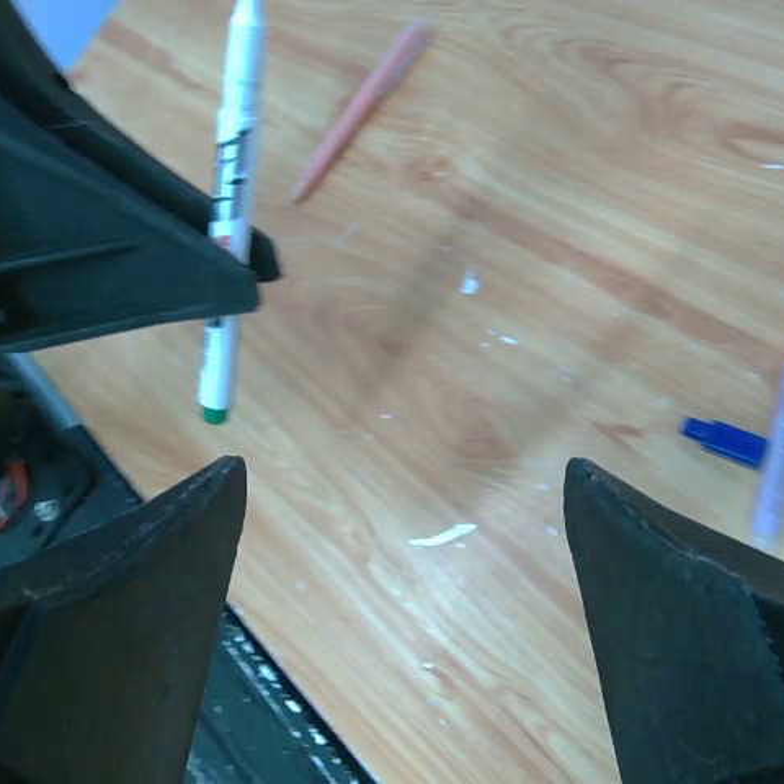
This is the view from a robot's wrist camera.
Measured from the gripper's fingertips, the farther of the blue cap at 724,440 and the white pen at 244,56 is the blue cap.
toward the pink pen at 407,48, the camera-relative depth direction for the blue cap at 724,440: farther
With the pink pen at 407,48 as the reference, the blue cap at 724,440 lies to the right in the picture.
